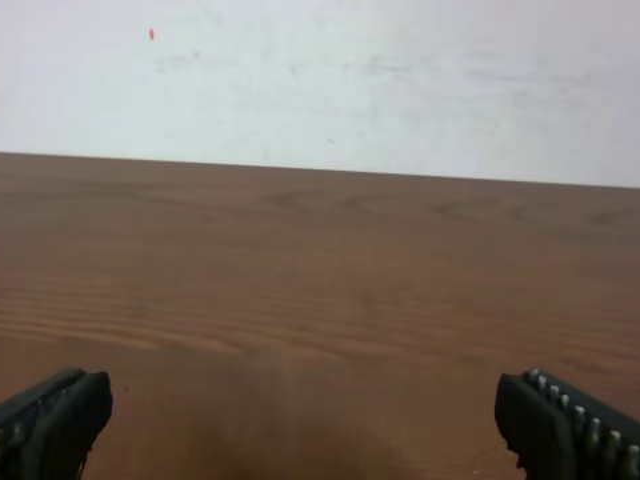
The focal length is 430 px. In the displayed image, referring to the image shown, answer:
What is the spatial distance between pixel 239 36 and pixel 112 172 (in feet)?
0.794

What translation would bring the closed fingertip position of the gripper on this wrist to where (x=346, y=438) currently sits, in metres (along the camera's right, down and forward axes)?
(0.020, 0.088, 0.171)

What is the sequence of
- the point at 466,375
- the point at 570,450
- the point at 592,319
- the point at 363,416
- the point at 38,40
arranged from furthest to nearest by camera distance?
the point at 38,40
the point at 592,319
the point at 466,375
the point at 363,416
the point at 570,450

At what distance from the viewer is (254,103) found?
22.13 inches

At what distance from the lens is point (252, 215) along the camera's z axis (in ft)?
1.615

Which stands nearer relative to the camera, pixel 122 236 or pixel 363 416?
pixel 363 416

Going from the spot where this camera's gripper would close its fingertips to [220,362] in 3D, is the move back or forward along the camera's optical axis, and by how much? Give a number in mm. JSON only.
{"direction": "forward", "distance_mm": 214}

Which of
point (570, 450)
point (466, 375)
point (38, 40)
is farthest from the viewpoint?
point (38, 40)

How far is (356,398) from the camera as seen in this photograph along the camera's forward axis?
0.292 metres

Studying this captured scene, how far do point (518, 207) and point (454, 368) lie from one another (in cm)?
30.6

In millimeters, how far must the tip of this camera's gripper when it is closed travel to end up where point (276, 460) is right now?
183

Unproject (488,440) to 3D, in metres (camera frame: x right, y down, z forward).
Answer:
(0.105, 0.125, 0.271)

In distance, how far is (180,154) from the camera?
0.599 m

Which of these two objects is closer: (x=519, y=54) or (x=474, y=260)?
(x=474, y=260)

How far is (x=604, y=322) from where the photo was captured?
376 mm

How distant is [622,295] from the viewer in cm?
41.0

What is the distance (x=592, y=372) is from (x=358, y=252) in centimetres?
21.9

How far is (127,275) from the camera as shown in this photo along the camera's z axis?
385 millimetres

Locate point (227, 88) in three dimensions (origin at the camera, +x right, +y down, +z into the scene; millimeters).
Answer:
(-120, -195, 553)

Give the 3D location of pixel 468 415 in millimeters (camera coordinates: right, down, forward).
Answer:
(97, 115, 286)

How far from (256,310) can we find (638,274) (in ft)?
1.254

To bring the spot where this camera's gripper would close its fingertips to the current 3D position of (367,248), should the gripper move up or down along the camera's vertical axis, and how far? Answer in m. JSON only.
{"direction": "up", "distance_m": 0.025}

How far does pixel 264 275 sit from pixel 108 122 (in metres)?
0.351

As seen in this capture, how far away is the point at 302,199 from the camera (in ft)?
1.746

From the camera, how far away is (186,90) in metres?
0.554

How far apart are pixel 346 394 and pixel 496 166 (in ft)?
1.444

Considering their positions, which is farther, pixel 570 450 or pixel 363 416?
pixel 363 416
